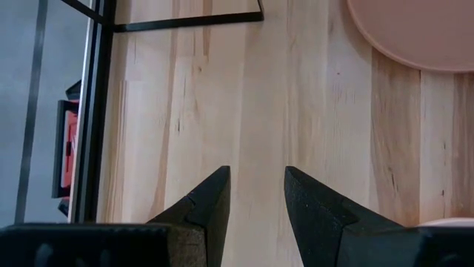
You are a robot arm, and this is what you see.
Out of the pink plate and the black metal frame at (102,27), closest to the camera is the pink plate.
